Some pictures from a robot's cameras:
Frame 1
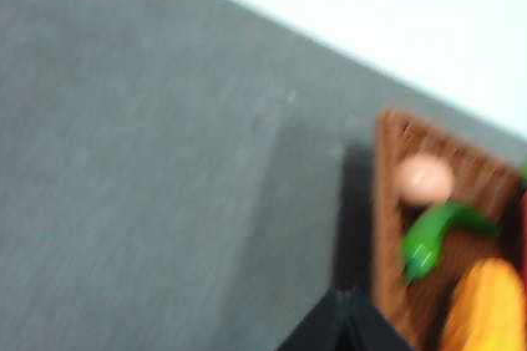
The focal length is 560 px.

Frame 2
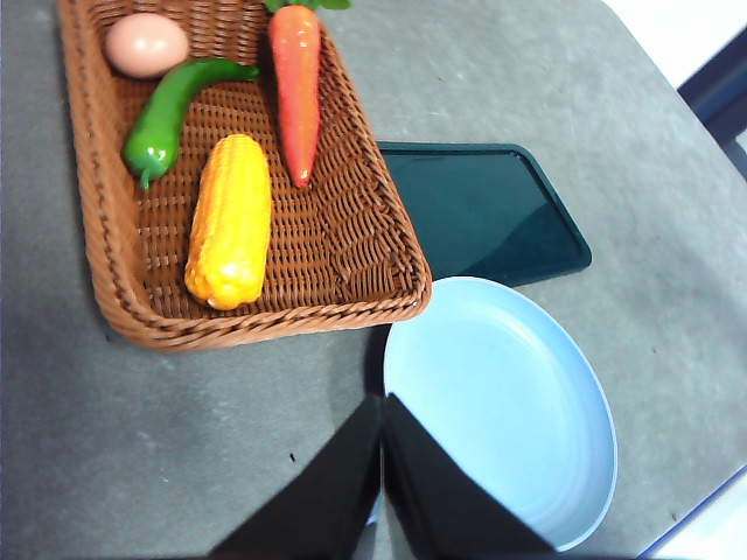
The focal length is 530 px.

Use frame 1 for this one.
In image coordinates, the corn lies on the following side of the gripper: right.
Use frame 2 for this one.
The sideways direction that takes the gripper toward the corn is left.
